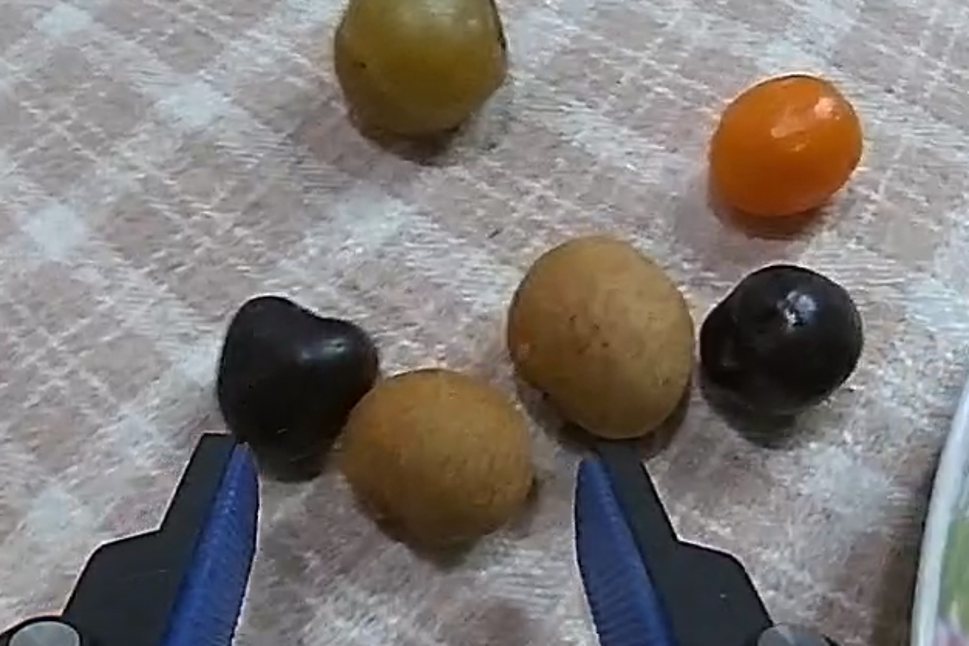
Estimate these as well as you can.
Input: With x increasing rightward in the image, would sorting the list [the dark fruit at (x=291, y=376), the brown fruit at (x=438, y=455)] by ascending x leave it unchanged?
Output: yes
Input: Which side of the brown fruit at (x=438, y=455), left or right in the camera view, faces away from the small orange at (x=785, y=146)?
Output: left
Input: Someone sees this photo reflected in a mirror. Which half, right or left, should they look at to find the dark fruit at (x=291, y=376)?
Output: right
